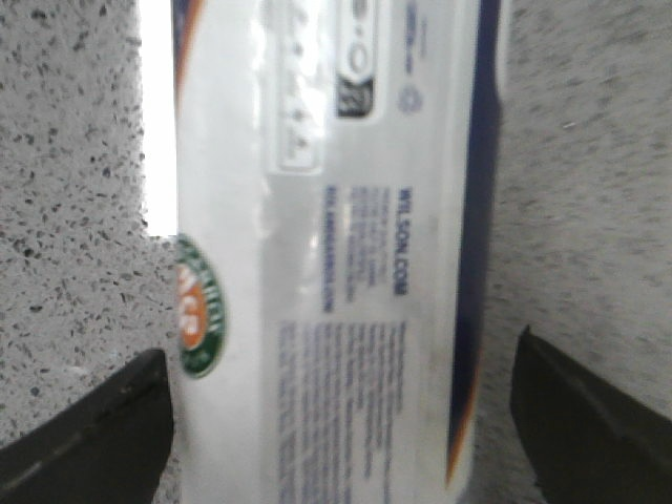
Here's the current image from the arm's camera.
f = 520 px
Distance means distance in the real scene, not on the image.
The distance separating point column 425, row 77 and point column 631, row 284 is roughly 5.6 inches.
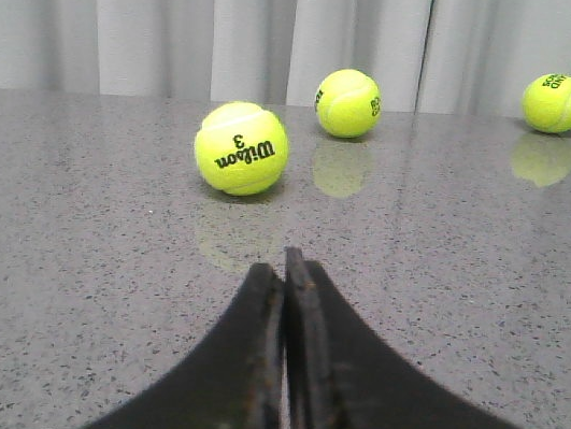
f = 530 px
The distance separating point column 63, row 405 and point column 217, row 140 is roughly 7.9 inches.
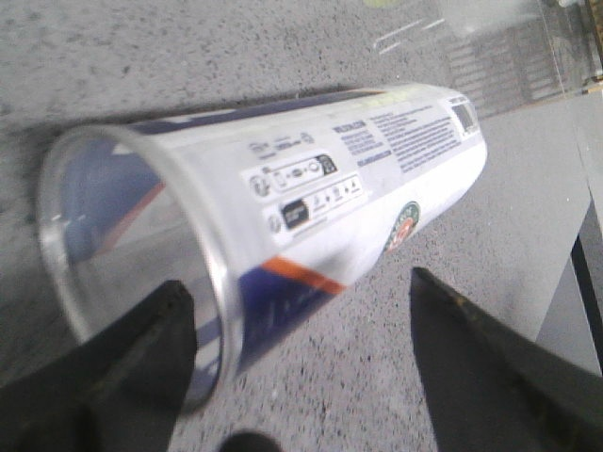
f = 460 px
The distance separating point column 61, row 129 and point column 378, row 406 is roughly 8.0 inches.
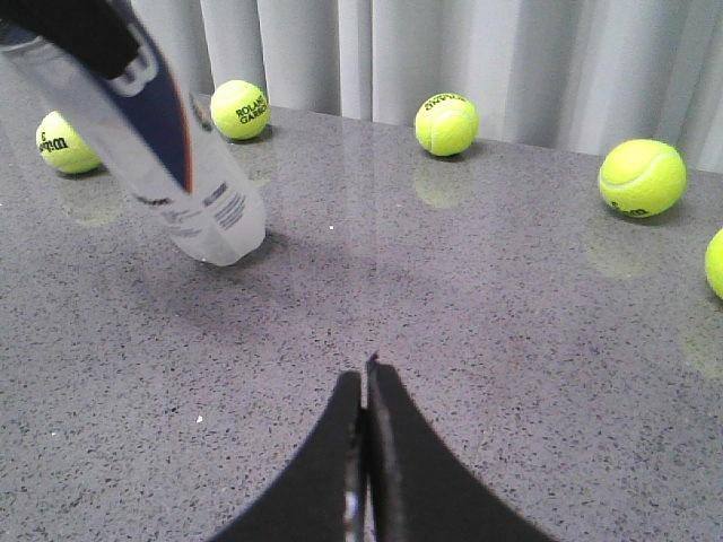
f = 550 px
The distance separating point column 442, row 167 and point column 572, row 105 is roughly 6.5 inches.
